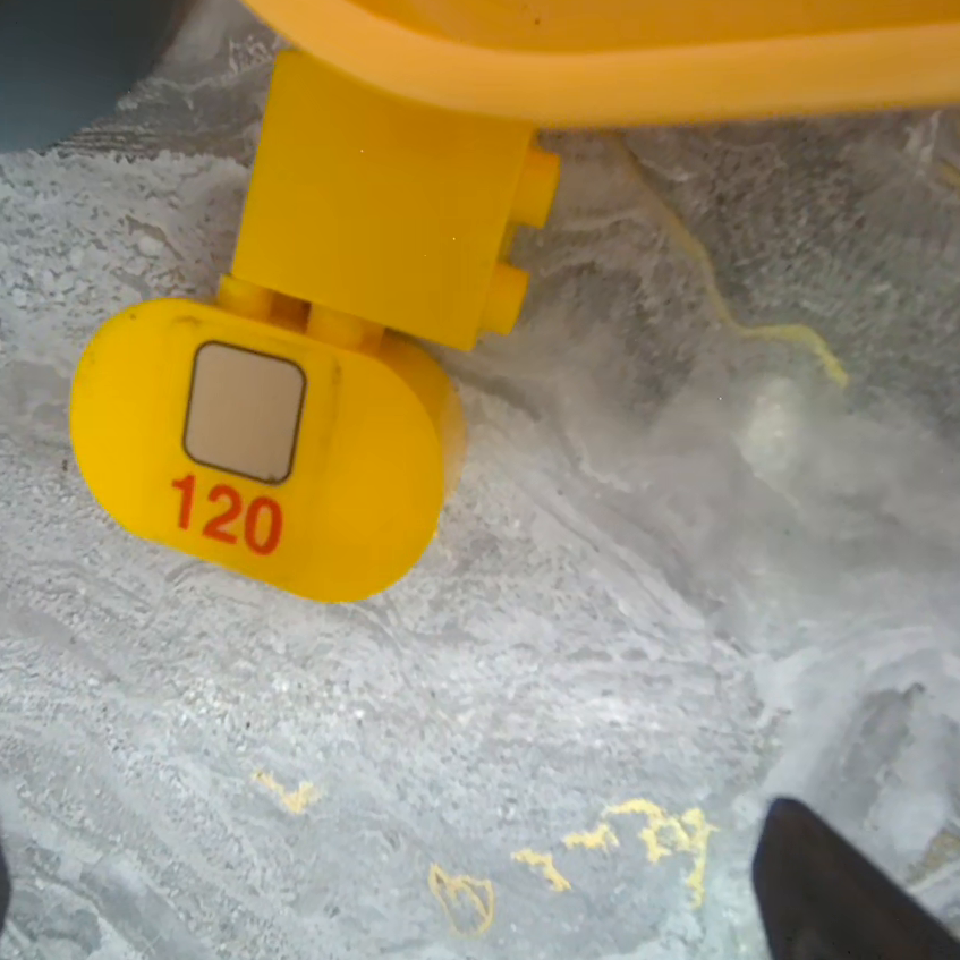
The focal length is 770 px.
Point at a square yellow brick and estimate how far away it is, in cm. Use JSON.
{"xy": [380, 207], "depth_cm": 11.0}
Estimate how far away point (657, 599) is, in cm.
14.1
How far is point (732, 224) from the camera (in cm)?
12.9
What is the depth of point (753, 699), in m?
0.14
